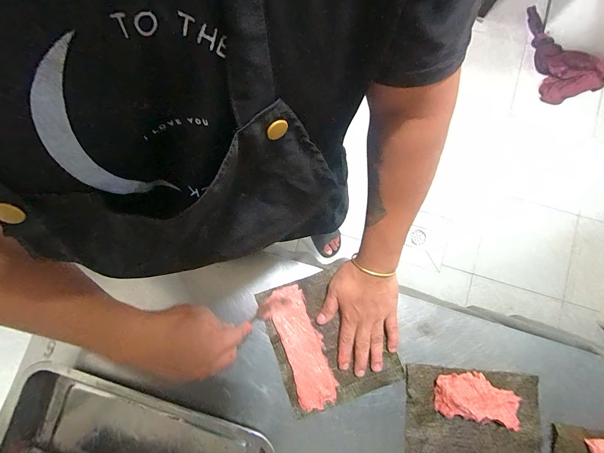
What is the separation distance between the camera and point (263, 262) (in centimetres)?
48.0

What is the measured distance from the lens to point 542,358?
0.45m

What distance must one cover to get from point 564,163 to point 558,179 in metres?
0.08

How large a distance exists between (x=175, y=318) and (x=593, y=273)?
1.66m

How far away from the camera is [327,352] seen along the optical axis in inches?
17.95

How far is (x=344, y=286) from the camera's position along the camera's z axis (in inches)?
17.03

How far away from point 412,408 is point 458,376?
0.09 m

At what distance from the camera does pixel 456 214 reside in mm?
1330

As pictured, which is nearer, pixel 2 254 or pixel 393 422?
pixel 2 254

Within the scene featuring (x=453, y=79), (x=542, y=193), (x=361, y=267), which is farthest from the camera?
(x=542, y=193)

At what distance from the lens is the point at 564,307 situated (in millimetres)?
1221

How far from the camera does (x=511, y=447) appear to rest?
429 mm

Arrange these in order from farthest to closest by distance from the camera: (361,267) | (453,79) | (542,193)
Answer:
1. (542,193)
2. (361,267)
3. (453,79)

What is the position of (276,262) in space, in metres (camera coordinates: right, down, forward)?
(-0.043, 0.061, 0.478)

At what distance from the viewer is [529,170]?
4.575 feet

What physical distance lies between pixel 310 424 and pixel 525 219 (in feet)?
4.47

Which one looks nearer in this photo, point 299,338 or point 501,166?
point 299,338

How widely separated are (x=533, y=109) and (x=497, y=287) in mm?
884

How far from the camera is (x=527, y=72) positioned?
1358mm

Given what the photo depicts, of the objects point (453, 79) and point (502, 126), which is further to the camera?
point (502, 126)

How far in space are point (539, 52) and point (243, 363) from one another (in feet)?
5.93

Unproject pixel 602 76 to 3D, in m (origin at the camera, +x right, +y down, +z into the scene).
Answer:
(1.405, -0.704, 1.326)

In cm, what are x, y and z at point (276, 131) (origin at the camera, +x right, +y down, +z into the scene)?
(-1.7, -6.4, 19.3)
